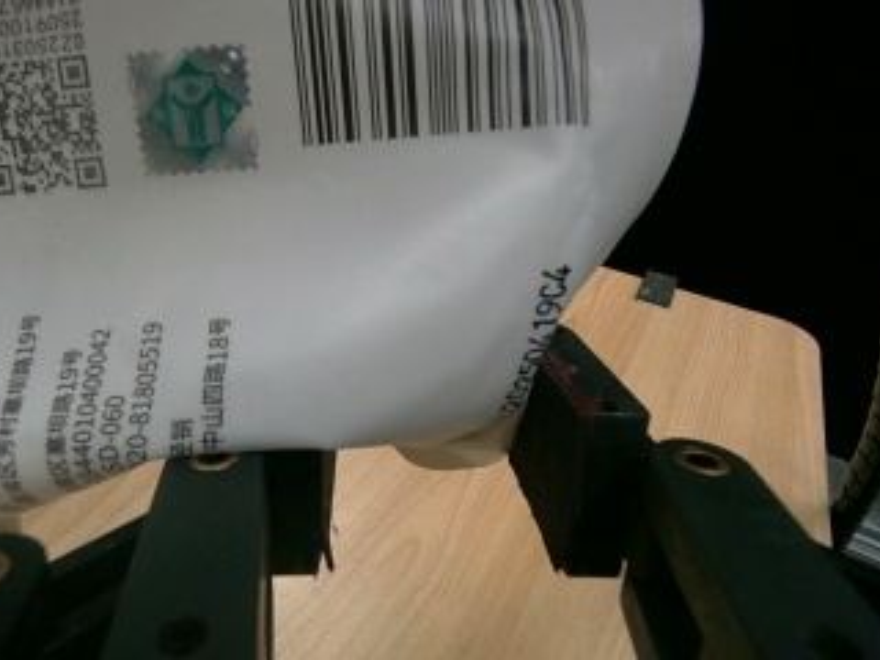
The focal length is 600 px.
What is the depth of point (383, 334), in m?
0.064
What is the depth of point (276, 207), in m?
0.065
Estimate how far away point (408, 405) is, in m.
0.067
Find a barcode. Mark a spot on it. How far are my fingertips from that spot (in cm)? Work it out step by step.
Where the fingertips would meet: pixel (414, 370), depth: about 11.4 cm
Barcode: pixel (413, 67), depth: about 6.1 cm
Ahead = object depth - fingertip depth = 6.1 - 11.4 = -5.3 cm
Right of the fingertips: about -0.4 cm
Down from the fingertips: about -3.5 cm
Distance = sqrt(ahead^2 + right^2 + down^2) = sqrt((-5.3)^2 + (-0.4)^2 + (-3.5)^2) = 6.4 cm
